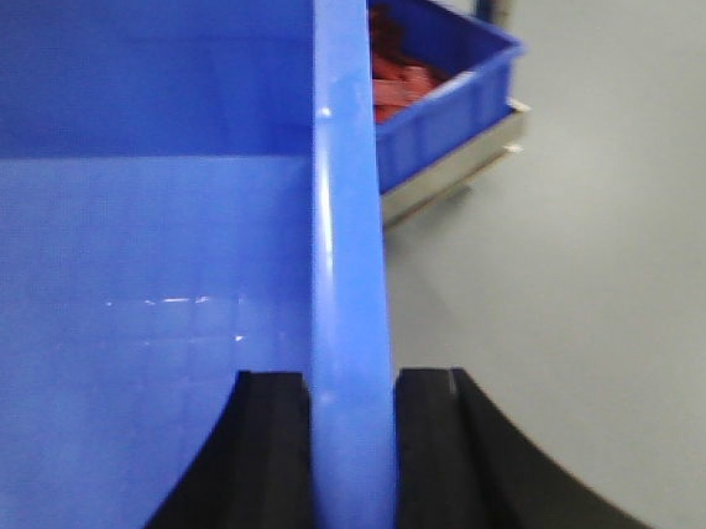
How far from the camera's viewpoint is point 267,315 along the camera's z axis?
298 millimetres

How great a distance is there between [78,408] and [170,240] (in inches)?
3.59

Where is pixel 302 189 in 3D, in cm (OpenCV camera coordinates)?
(-2.8, -4.1, 33.6)

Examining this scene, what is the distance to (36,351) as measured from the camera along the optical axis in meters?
0.293

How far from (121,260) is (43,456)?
0.098m

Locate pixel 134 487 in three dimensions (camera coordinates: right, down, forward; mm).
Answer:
(-92, 94, 263)

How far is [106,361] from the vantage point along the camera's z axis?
0.947 feet

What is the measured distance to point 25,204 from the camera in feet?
1.080

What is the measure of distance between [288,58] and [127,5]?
0.073 m

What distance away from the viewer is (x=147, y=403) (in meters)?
0.279

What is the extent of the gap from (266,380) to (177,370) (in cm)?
19.0

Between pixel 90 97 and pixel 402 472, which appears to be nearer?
pixel 402 472

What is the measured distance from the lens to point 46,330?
0.979 ft

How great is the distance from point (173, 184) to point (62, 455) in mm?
146

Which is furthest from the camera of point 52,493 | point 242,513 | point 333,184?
point 52,493

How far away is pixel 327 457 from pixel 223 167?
0.885ft

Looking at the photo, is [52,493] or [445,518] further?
[52,493]

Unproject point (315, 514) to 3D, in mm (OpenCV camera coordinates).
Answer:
(-6, 39, 97)

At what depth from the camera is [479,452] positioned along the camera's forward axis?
0.298ft

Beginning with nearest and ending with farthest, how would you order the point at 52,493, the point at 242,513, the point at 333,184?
the point at 242,513
the point at 333,184
the point at 52,493

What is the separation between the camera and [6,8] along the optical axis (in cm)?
26.2

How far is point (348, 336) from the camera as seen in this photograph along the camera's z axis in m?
0.121

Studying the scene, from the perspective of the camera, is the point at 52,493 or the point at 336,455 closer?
the point at 336,455
